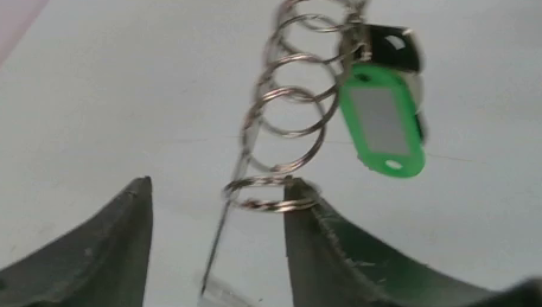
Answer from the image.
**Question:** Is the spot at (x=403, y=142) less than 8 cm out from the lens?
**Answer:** nope

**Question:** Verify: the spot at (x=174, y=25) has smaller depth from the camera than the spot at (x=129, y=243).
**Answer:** nope

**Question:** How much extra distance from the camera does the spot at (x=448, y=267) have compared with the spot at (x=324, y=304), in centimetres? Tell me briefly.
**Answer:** The spot at (x=448, y=267) sits 20.4 cm further back.

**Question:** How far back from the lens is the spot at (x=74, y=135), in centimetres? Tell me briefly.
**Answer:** I'd say 50.6 cm.

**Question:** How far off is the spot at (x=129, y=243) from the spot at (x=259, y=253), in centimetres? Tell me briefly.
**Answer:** About 24.6 cm apart.

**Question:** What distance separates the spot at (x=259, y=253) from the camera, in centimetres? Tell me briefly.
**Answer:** About 34.9 cm from the camera.

